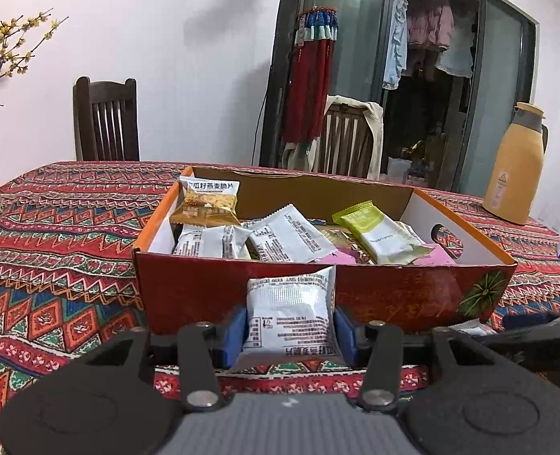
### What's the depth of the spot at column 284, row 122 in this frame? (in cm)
160.6 cm

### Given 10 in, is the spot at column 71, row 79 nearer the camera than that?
nope

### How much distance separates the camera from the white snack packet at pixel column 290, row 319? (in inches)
5.0 in

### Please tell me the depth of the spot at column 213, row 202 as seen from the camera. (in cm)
26.7 cm

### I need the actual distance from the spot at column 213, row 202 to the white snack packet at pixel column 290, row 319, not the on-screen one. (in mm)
166 mm

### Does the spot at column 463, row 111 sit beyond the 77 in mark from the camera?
yep

